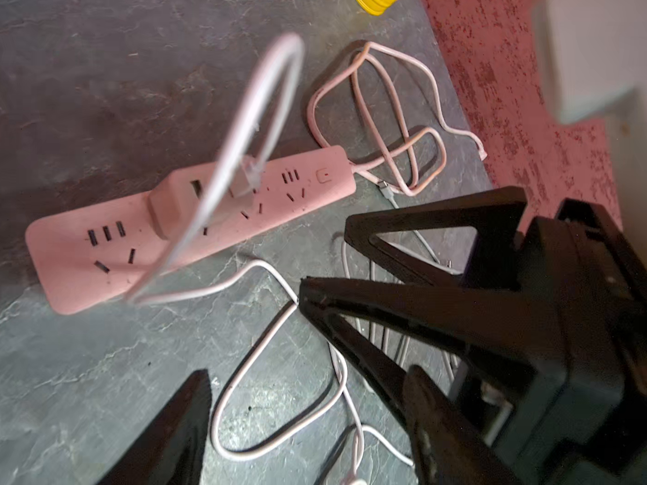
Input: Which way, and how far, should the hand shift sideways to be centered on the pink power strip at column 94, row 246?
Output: 10.5 cm to the left.
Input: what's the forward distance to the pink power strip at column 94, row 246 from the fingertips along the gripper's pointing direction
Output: 6.6 cm.
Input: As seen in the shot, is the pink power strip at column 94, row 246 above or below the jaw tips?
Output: Above.
